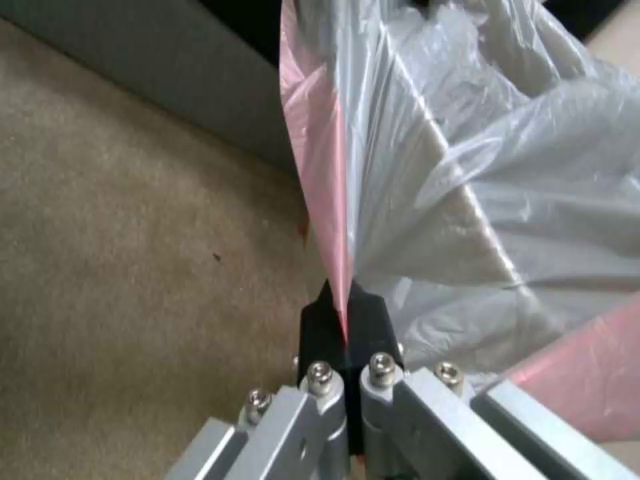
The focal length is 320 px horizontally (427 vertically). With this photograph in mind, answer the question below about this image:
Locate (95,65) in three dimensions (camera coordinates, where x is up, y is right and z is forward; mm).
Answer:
(255, -432, 611)

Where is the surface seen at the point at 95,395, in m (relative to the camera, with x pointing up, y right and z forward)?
(-0.148, -0.292, 0.415)

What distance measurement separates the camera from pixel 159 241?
561mm

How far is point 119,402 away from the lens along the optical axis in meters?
0.43

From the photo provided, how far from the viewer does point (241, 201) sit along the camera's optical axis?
2.399ft

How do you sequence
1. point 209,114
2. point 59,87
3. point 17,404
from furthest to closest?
point 209,114 > point 59,87 > point 17,404

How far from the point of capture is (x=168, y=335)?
0.50 m

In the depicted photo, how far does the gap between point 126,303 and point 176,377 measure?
0.370 ft

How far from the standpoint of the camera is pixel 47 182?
0.48 metres

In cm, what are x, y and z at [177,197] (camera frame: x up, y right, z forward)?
(6.5, -27.8, 62.3)

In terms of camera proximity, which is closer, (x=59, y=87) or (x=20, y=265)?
(x=20, y=265)

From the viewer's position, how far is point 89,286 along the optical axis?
0.46m

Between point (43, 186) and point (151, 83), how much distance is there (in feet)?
0.86

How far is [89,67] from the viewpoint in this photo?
0.61 meters

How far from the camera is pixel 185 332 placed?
1.717 feet

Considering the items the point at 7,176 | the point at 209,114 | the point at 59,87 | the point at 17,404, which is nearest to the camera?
the point at 17,404

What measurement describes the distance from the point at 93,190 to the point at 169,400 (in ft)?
0.94

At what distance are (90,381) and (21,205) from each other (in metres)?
0.21

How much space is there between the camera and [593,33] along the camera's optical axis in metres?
0.67

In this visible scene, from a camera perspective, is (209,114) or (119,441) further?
(209,114)

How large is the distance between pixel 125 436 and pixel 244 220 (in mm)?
379

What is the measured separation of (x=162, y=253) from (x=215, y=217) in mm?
132

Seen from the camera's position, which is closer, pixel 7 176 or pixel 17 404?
pixel 17 404
